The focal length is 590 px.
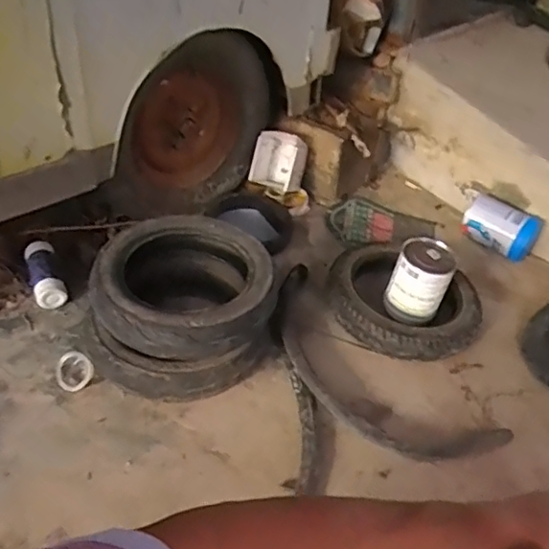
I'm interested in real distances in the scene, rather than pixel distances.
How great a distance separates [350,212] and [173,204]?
1.675 feet

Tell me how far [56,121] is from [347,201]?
0.906 meters

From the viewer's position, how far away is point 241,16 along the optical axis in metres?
1.326

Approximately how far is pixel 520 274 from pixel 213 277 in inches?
34.61

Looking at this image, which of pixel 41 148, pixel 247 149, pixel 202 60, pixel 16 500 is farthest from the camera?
pixel 247 149

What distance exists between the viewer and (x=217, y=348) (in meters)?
1.121

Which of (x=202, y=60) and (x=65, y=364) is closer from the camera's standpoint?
(x=65, y=364)

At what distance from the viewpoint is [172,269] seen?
1316mm

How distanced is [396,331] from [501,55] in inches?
45.62

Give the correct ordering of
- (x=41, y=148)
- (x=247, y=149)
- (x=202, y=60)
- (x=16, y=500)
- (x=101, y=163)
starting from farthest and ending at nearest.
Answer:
1. (x=247, y=149)
2. (x=202, y=60)
3. (x=101, y=163)
4. (x=41, y=148)
5. (x=16, y=500)

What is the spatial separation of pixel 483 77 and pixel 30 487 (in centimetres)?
175.5

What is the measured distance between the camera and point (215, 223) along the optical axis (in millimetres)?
1382

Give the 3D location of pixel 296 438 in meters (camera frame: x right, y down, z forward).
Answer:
(0.042, 0.308, 1.106)

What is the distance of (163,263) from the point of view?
1295 mm

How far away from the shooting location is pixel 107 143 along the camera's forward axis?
122.5 cm

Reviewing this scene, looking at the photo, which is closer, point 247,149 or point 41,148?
point 41,148

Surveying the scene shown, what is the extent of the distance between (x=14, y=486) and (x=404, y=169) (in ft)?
4.696

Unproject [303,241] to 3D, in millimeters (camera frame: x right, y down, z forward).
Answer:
(78, -87, 1584)

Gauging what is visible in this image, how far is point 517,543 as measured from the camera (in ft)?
1.441

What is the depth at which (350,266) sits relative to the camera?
1441 millimetres

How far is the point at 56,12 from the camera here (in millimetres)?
1029

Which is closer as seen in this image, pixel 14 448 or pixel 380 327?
pixel 14 448

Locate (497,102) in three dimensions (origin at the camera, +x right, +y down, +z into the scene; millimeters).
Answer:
(752, -581, 1973)
